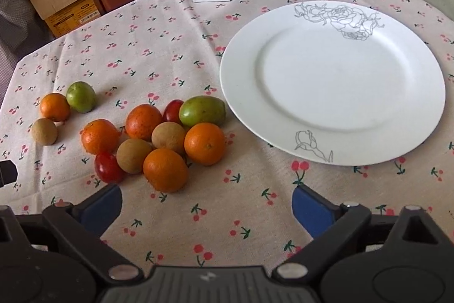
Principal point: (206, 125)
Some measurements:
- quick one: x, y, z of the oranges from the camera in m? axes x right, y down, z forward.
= [-0.002, 0.015, 0.194]
